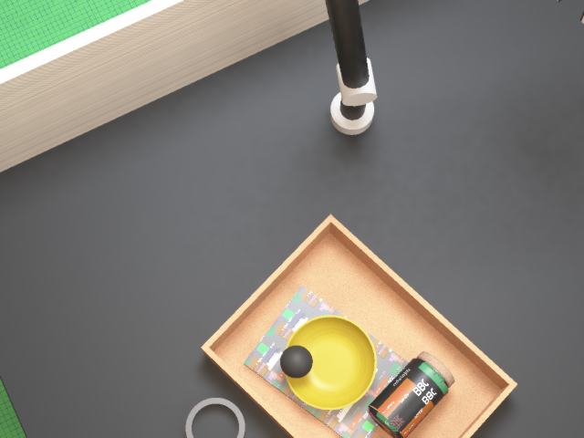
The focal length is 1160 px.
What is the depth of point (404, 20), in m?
2.05
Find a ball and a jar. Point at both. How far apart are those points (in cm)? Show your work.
Ball: pixel (296, 361), depth ≈ 180.7 cm
Jar: pixel (411, 395), depth ≈ 179.5 cm
Gap in the image plane ≈ 18.5 cm
Depth gap = 180.7 - 179.5 = 1.2 cm
Distance = √(gap in the image plane² + depth gap²) = √(18.5² + 1.2²) = 18.5 cm
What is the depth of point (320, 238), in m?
1.92
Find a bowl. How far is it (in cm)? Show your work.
Position in the image: (334, 362)
Edges: (330, 315), (330, 409)
Size in the image = 409 - 315 = 94 px
Physical size ≈ 14.9 cm
Depth = focal length × physical size / size in the image = 1160 × 14.9 / 94 = 183.9 cm
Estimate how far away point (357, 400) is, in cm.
182.3
